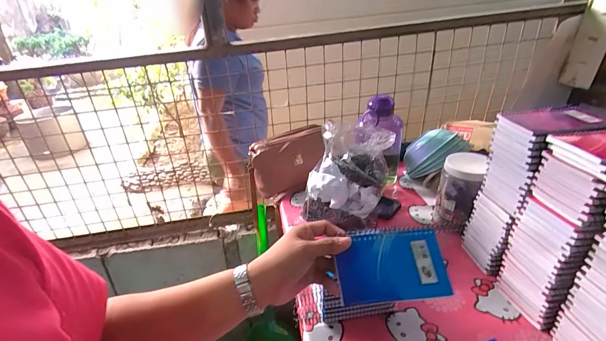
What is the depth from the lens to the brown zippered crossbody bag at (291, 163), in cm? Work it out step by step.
Edges: (248, 170), (324, 146)
Physical span across the line of sight ≈ 23.1 cm
Apparent span = √((324 − 248)² + (170 − 146)²) = 80 px
Focal length ≈ 310 px
Distance = focal length × physical span / apparent span = 310 × 23.1 / 80 = 89.5 cm
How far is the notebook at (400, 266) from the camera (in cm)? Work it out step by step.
Edges: (336, 273), (445, 263)
Physical span across the line of sight ≈ 13.3 cm
Apparent span = √((445 − 336)² + (273 − 263)²) = 109 px
Distance = focal length × physical span / apparent span = 310 × 13.3 / 109 = 37.8 cm
